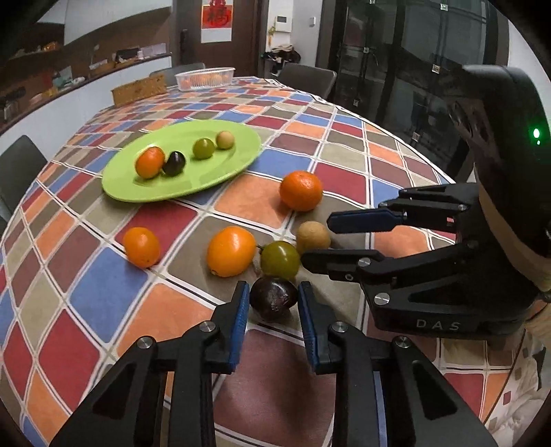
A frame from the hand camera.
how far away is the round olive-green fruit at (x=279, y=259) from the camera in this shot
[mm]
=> around 135 mm
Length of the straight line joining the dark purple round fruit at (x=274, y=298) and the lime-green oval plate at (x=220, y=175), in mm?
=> around 139 mm
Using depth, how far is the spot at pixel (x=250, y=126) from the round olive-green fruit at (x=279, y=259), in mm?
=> around 303 mm
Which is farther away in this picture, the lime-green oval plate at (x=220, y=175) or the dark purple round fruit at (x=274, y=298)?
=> the lime-green oval plate
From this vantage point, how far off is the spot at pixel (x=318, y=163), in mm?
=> around 267 mm
